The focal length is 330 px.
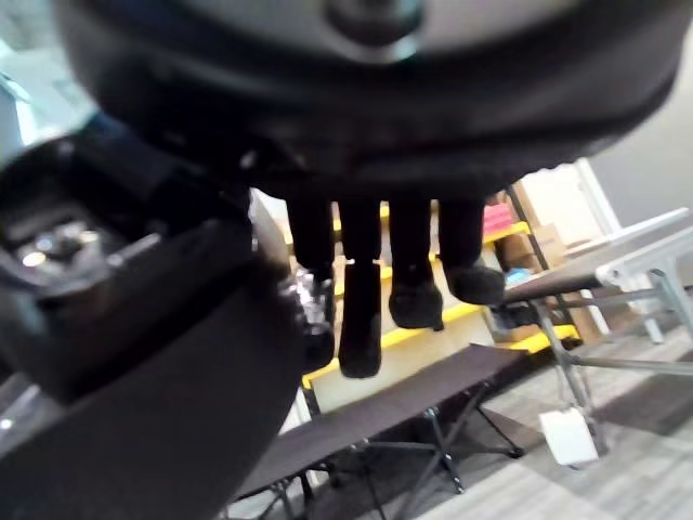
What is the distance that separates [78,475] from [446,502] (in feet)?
5.59

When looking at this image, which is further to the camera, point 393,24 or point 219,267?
point 219,267

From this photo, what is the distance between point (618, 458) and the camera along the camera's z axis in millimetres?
1227

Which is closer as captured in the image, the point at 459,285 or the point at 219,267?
the point at 219,267

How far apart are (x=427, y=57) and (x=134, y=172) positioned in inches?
2.02

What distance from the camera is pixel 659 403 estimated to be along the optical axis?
145.4 centimetres

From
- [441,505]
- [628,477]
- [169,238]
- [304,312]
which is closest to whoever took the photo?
[169,238]

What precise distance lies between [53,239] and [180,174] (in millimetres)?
30

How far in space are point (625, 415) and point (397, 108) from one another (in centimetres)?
202.6

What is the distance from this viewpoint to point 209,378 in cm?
6.9

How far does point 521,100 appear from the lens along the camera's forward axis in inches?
1.85

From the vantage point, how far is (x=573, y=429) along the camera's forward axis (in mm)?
1292

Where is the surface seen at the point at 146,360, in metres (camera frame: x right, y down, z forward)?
(-0.039, 0.018, 0.061)

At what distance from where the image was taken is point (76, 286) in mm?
61

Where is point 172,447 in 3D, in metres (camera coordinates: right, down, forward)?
(-0.041, 0.042, 0.074)

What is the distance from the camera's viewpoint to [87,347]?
0.210 ft

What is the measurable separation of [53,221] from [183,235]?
27 millimetres

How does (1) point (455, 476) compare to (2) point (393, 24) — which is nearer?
(2) point (393, 24)

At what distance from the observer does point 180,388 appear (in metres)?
0.07

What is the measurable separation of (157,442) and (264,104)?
0.242 ft

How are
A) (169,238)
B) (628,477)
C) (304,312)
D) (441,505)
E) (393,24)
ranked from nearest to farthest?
1. (393,24)
2. (169,238)
3. (304,312)
4. (628,477)
5. (441,505)

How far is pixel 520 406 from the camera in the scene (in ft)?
6.53

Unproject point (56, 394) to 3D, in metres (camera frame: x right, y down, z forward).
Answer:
(-0.059, 0.026, 0.064)
